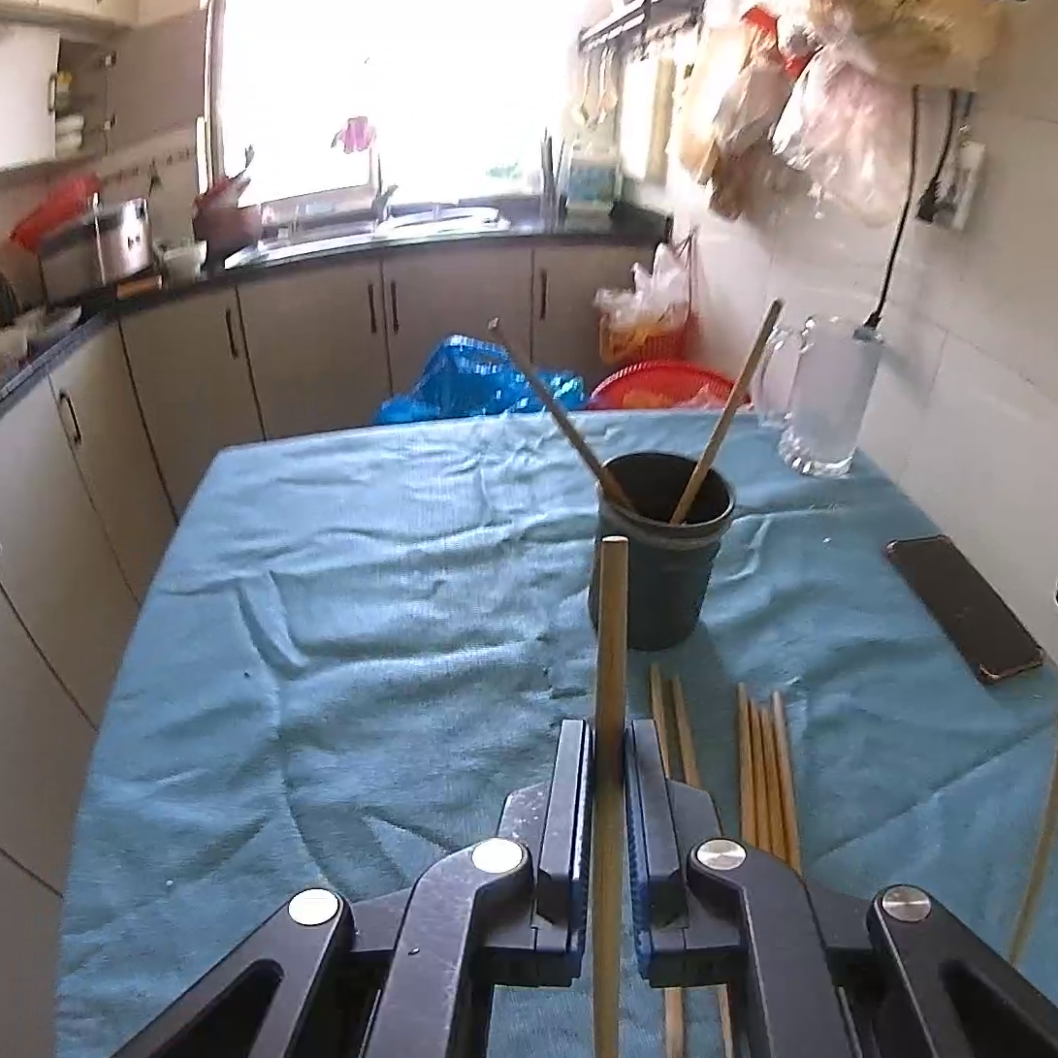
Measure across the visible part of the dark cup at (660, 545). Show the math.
Real span ~ 12.6 cm
Edges: (642, 650), (676, 455)
Span in the image = sqrt((676 - 642)**2 + (650 - 455)**2) = 198 px
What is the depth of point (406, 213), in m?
1.486
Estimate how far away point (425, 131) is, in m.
1.431
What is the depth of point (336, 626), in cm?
37.2
